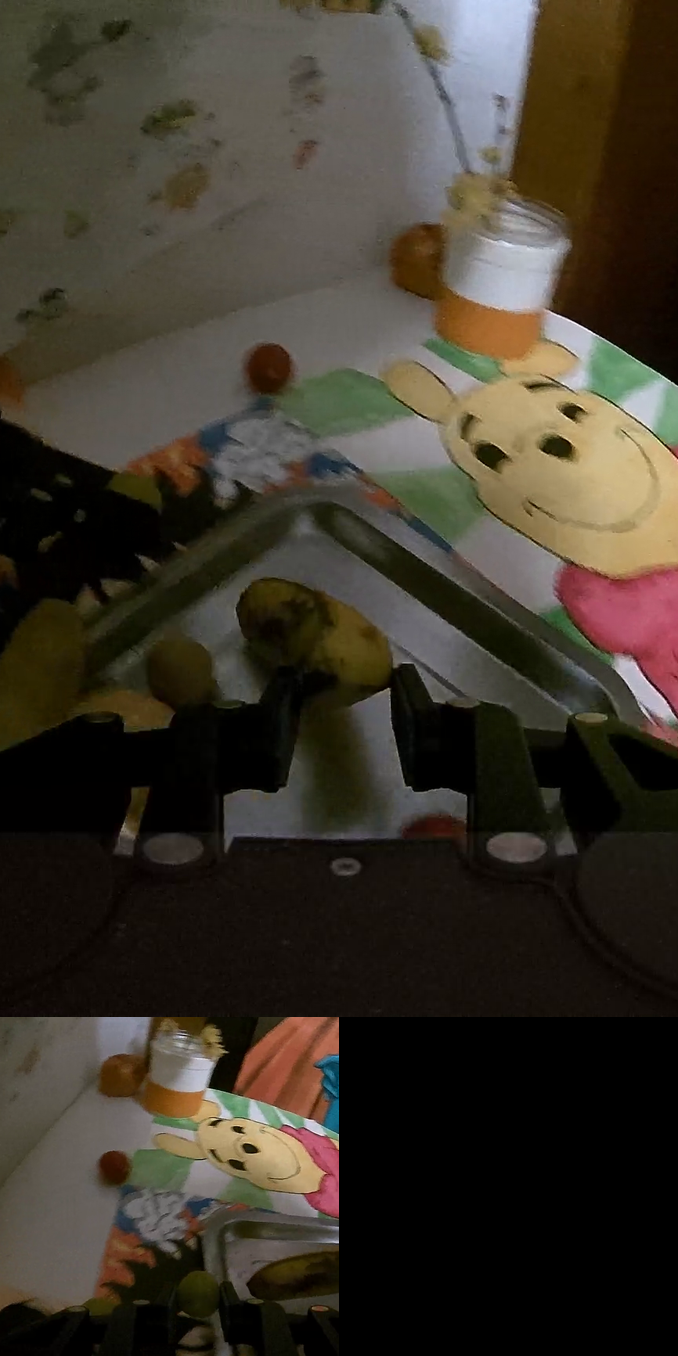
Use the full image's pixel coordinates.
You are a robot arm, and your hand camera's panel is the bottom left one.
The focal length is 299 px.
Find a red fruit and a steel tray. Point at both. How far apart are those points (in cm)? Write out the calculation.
Red fruit: pixel (114, 1166), depth ≈ 26.6 cm
Steel tray: pixel (215, 1238), depth ≈ 24.7 cm
Offset across the image ≈ 11.2 cm
Depth offset = 26.6 - 24.7 = 1.9 cm
Total distance = sqrt(offset across the image^2 + depth offset^2) = sqrt(11.2^2 + 1.9^2) = 11.4 cm
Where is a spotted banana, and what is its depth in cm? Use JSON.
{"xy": [315, 1274], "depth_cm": 19.7}
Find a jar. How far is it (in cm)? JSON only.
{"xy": [183, 1072], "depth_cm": 32.9}
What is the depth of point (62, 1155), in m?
0.29
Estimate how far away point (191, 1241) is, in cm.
25.4
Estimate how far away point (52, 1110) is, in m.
0.30
